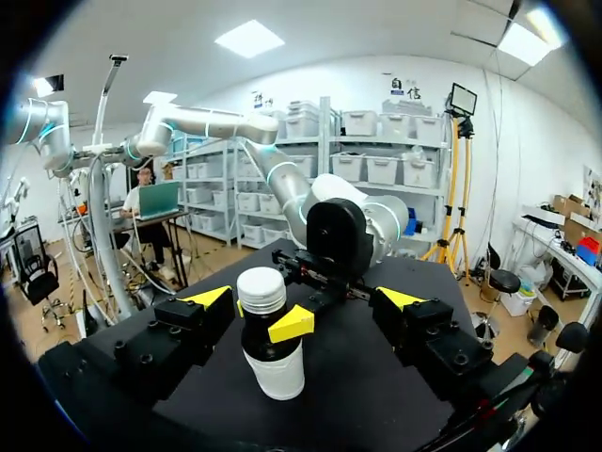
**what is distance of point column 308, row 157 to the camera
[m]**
Around 1.822 meters.

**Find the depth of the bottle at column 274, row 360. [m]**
Around 0.148 meters.

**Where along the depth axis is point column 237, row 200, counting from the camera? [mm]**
Around 2316 millimeters.

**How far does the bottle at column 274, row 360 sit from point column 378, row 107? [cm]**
Around 236.7 centimeters.

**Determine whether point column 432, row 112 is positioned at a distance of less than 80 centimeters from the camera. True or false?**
False.

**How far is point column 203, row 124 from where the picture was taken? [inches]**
Around 20.8 inches.

